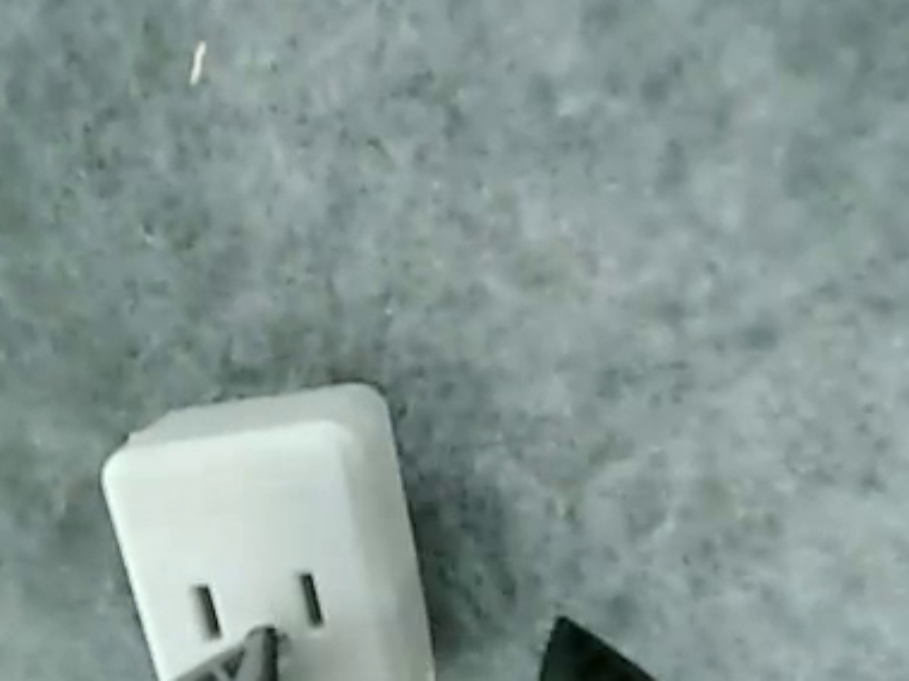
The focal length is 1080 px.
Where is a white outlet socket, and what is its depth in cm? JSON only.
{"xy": [273, 555], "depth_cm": 13.8}
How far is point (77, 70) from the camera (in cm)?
12.6
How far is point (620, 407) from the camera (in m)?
0.133
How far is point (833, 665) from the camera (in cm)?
14.1
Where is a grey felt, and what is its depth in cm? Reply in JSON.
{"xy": [781, 266], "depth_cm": 12.4}
